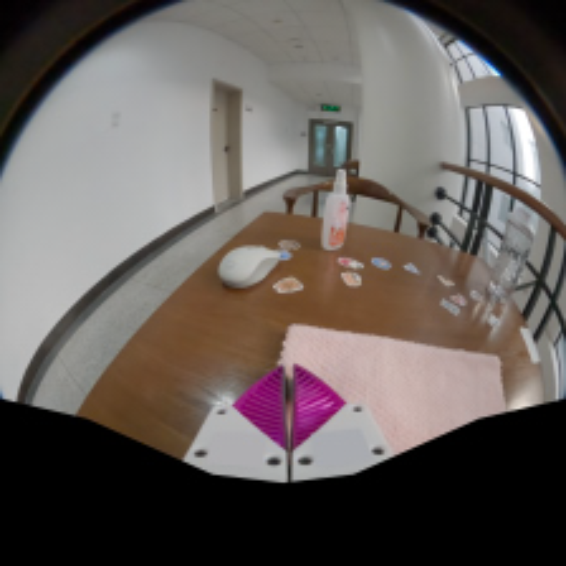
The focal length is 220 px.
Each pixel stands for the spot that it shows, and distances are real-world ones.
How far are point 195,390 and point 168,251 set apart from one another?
2.200 m

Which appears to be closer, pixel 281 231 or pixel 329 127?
pixel 281 231

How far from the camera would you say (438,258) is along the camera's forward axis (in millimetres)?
417

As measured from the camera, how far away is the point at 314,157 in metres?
6.372

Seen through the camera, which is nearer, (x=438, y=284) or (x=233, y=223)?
(x=438, y=284)

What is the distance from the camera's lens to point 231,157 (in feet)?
10.759

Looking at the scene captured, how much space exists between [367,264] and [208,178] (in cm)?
291.8

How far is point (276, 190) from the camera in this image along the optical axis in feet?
14.322

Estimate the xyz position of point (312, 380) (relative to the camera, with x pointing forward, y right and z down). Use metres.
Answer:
(0.124, 0.017, 0.059)

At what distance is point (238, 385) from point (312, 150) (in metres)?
7.582

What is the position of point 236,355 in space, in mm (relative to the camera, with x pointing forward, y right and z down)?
(216, -49, 75)

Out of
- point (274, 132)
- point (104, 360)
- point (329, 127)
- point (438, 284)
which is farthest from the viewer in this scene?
point (329, 127)

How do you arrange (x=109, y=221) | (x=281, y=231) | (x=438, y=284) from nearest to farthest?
(x=438, y=284)
(x=281, y=231)
(x=109, y=221)

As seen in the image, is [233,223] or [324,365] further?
[233,223]

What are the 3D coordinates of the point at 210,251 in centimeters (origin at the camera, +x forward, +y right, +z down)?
(201.9, -69.0, -29.5)

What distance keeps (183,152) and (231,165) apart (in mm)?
1415

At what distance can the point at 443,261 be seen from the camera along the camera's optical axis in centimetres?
40.8

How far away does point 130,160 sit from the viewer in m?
1.401

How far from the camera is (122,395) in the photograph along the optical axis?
15.5cm

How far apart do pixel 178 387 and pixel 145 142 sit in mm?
2322

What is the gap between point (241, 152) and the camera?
127.20 inches

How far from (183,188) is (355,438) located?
2759 millimetres

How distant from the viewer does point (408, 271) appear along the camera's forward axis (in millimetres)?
362
